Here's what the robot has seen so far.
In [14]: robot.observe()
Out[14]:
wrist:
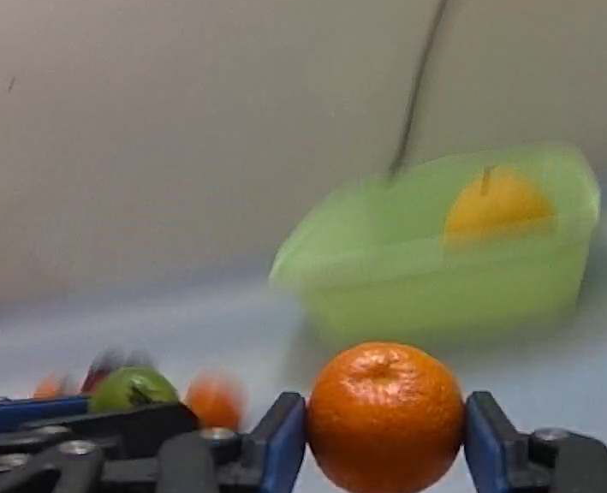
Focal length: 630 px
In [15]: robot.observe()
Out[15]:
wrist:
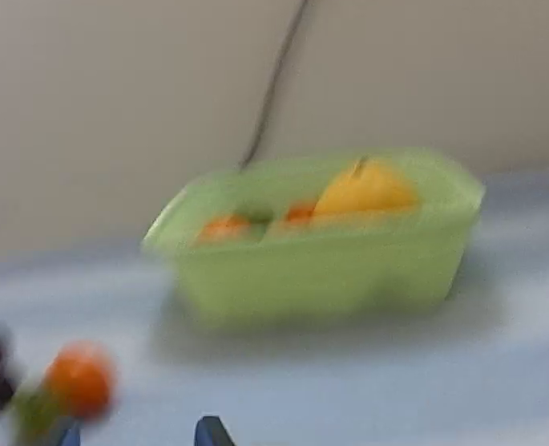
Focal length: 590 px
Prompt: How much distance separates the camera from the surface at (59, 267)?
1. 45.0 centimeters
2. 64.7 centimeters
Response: 1. 45.0 centimeters

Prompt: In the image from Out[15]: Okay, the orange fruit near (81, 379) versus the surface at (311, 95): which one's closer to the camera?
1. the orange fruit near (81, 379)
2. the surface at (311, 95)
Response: 1. the orange fruit near (81, 379)

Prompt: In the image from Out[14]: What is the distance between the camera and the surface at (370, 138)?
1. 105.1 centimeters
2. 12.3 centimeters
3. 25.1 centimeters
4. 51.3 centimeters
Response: 4. 51.3 centimeters

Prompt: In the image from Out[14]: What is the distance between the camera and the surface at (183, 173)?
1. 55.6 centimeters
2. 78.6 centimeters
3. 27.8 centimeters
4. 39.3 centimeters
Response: 1. 55.6 centimeters

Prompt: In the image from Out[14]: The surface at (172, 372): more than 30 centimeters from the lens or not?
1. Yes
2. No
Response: 1. Yes

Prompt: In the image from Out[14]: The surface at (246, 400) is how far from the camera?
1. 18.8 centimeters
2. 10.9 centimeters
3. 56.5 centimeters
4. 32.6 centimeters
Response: 4. 32.6 centimeters

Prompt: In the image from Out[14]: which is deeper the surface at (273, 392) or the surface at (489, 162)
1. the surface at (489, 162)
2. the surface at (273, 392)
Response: 1. the surface at (489, 162)

